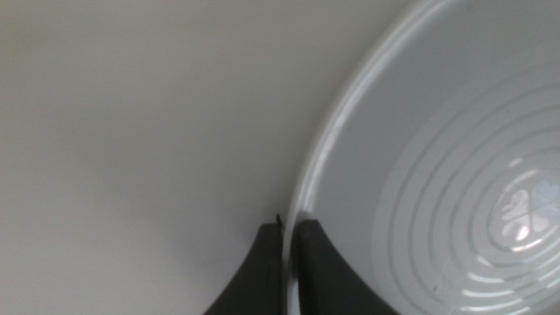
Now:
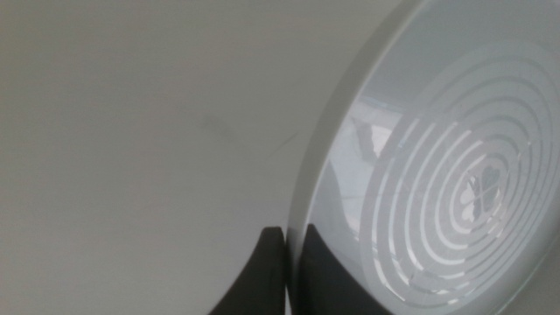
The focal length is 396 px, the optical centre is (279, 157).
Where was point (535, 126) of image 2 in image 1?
out of view
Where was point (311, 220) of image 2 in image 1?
moved
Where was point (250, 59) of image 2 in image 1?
out of view
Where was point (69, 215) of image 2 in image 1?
out of view
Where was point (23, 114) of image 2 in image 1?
out of view
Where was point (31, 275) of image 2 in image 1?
out of view
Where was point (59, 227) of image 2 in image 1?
out of view
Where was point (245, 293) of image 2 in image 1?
on the gripper
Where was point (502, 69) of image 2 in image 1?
out of view
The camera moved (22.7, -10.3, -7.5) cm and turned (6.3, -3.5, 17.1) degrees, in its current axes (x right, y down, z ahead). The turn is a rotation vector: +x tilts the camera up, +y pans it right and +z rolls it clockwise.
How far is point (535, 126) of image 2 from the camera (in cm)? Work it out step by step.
Match in image 1: out of view, so can't triangulate
Depth ≈ 17.3 cm
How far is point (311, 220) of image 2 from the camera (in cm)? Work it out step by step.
Match in image 1: it moved, so can't triangulate
Depth ≈ 13.7 cm
